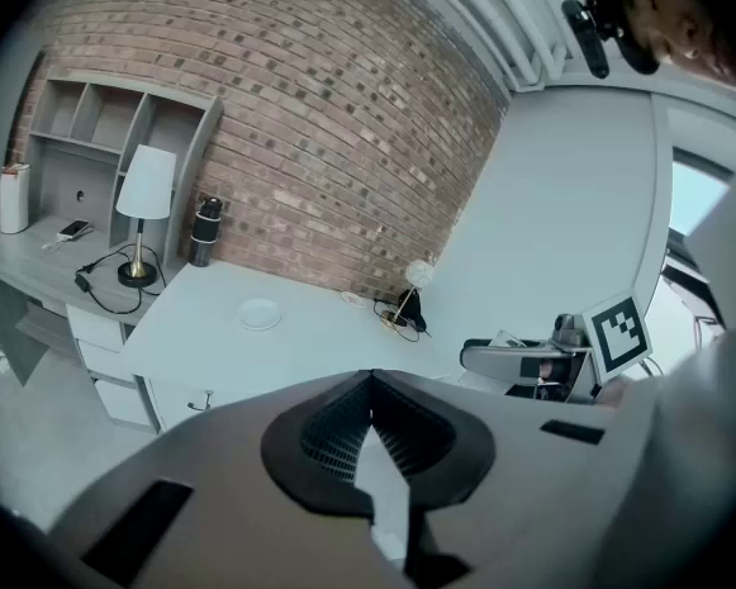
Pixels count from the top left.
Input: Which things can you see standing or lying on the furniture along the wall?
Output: A lamp, a phone, a black bottle, a white plate and some cables.
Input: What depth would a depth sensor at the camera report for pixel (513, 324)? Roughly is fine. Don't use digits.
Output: eight hundred forty-eight millimetres
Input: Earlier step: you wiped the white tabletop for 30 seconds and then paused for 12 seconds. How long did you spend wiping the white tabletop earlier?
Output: 30 seconds
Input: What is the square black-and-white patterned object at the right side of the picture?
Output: It is a printed fiducial marker tag attached to another gripper-like device.
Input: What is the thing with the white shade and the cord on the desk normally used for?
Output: It is normally used to light up the area around it.
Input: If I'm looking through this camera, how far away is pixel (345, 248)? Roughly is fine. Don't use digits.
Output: nine hundred thirty-two millimetres
